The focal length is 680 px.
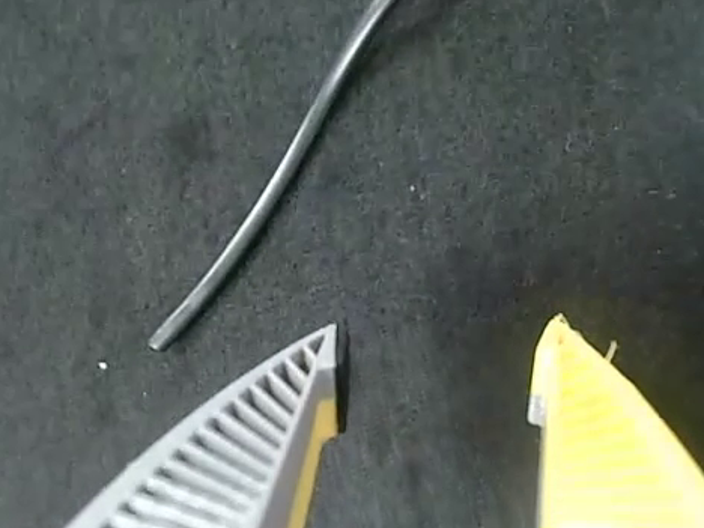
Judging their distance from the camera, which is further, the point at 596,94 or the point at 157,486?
the point at 596,94

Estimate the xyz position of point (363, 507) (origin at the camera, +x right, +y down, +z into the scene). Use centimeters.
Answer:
(0.3, 5.5, 15.6)

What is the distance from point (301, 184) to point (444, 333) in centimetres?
5.0

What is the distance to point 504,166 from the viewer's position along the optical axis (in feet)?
0.497

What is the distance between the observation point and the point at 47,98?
19.5cm

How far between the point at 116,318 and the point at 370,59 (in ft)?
0.305

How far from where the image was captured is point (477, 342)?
0.493ft

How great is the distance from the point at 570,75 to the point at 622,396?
0.075 m

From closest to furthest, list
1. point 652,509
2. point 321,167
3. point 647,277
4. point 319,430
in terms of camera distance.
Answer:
point 652,509 → point 319,430 → point 647,277 → point 321,167

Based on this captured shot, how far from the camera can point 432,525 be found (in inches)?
5.93

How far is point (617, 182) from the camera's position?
143mm

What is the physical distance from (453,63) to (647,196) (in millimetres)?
53

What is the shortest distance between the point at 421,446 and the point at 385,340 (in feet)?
0.080

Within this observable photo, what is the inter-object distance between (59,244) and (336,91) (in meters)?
0.087

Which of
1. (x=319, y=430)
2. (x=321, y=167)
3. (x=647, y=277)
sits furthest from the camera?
(x=321, y=167)

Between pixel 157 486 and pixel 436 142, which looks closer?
pixel 157 486

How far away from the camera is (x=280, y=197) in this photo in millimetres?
169

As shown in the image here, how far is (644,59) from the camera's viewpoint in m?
0.144

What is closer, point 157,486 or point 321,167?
point 157,486

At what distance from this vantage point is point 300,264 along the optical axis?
16.6 centimetres

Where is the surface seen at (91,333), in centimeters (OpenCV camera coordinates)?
(-6.8, 1.8, 18.4)

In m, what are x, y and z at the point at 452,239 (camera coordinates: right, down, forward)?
(0.023, -0.005, 0.154)

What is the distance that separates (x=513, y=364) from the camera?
5.81 inches
